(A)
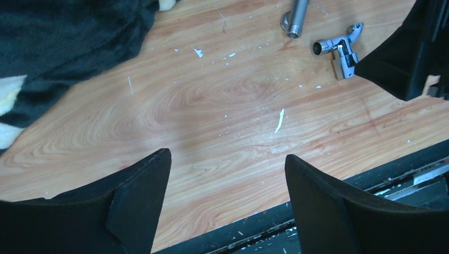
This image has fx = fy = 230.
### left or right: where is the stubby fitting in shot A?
Right

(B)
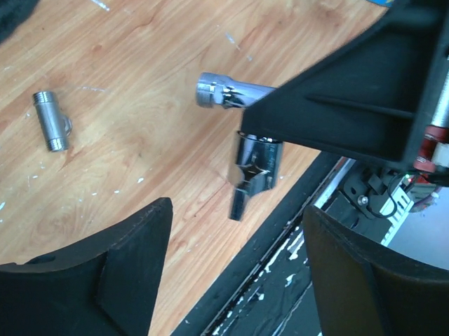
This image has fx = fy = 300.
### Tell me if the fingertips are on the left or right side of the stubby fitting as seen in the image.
Right

